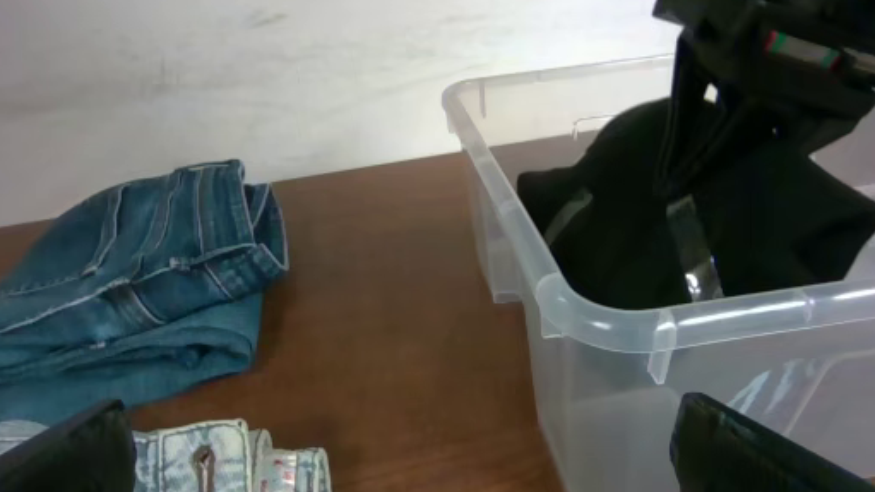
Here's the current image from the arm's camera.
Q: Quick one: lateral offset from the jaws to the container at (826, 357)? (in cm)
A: Right 14.4cm
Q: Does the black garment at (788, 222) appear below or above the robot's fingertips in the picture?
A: Above
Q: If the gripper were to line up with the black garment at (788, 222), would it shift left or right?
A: Right
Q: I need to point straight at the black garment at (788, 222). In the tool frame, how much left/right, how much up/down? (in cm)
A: Right 15.5cm, then down 2.3cm
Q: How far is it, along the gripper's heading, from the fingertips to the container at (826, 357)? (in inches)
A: Around 3.1in
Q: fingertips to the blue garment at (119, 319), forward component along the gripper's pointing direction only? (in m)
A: Around 0.211m
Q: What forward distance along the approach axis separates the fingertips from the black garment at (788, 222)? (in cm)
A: Around 13.2cm
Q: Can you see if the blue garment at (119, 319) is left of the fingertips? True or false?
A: True
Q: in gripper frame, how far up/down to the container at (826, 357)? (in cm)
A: Down 5.0cm
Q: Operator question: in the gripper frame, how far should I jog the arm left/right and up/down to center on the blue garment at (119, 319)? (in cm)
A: Left 17.8cm, then down 12.8cm
